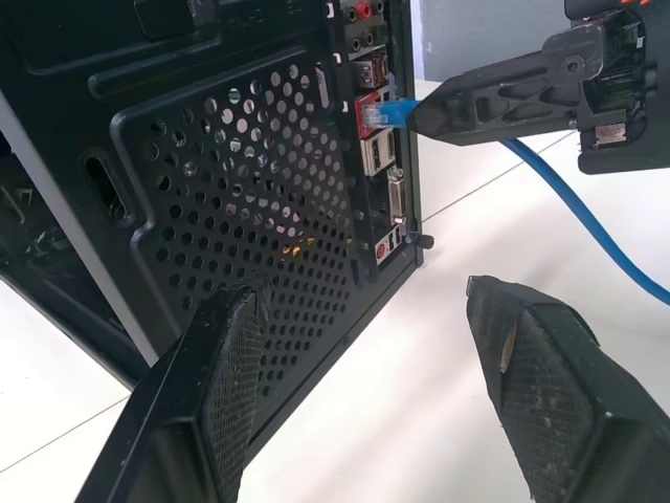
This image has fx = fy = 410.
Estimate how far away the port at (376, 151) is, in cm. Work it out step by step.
Physical size ≈ 2.0 cm
Opposite edges: (376, 134), (378, 171)
Apparent size = √((378 − 376)² + (171 − 134)²) = 37 px
Distance from the camera = focal length × physical size ÷ apparent size = 410 × 2.0 ÷ 37 = 22.2 cm
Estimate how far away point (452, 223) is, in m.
0.322
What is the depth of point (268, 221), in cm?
17.1
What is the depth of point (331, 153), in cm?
18.8
